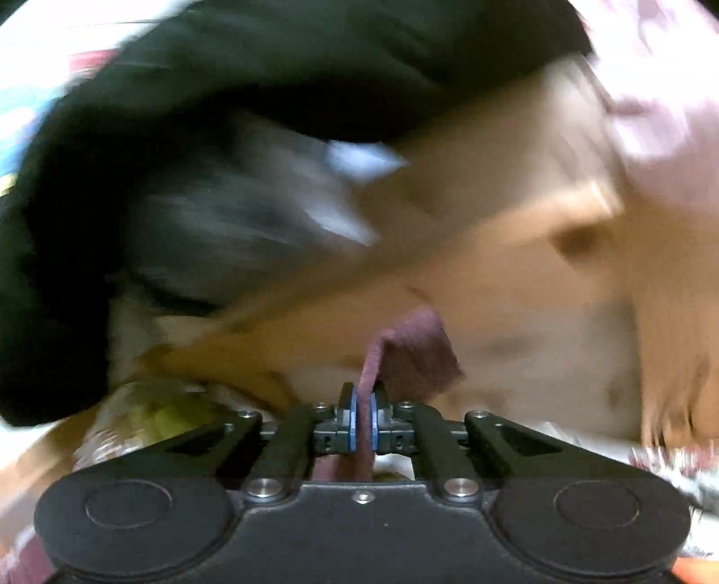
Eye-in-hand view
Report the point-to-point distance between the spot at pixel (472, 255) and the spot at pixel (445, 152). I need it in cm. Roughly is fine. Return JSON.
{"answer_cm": 5}
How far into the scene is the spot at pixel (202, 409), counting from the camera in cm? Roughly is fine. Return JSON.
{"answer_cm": 33}
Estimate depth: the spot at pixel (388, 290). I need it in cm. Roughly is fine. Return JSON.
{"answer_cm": 18}
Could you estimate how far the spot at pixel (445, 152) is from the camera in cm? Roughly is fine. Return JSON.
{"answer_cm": 15}
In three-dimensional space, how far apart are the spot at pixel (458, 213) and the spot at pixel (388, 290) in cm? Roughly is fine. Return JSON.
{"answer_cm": 6}
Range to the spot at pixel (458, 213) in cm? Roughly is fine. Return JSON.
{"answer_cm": 15}
